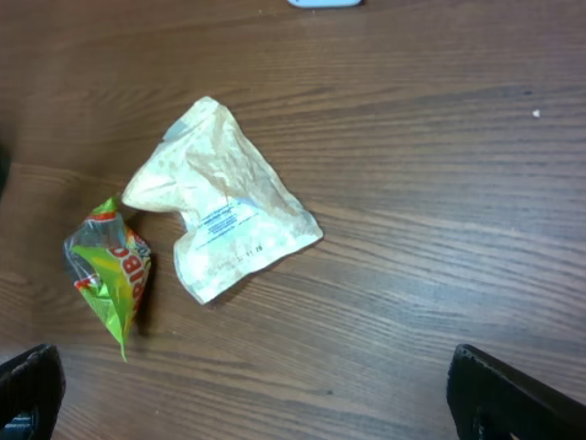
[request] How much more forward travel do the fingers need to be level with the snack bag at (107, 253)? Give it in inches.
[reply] 11.0 inches in the pointing direction.
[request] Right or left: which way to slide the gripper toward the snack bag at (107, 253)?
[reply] Left.
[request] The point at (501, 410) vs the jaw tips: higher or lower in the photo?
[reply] In the photo, the point at (501, 410) appears lower than the jaw tips.
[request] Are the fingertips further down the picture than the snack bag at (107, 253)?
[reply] Yes.
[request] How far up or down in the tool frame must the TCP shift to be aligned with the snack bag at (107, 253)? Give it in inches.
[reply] The gripper should go 5.1 inches down.
